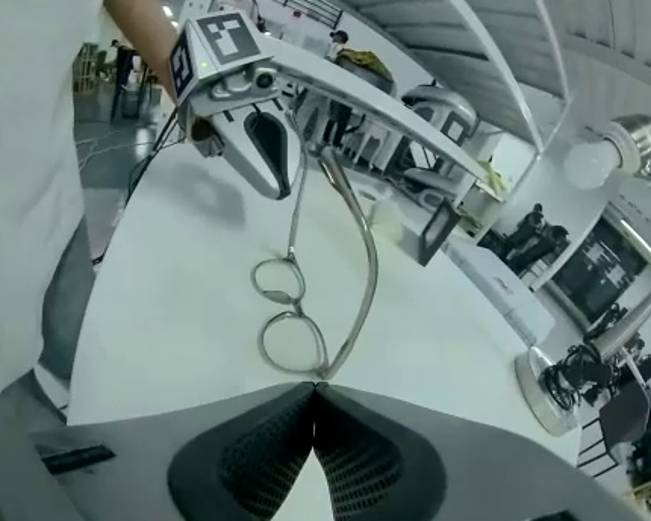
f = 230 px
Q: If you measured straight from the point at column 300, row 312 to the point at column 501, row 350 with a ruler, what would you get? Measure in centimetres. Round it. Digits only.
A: 33
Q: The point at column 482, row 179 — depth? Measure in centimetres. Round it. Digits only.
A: 106
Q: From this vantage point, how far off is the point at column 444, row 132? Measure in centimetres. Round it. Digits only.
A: 97
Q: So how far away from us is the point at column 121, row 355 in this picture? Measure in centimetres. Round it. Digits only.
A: 11
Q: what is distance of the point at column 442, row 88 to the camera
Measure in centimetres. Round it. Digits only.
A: 90
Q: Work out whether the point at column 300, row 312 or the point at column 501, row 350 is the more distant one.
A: point at column 501, row 350
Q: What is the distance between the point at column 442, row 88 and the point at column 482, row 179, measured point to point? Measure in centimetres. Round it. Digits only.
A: 51
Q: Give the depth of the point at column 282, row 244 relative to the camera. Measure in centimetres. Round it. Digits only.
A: 28
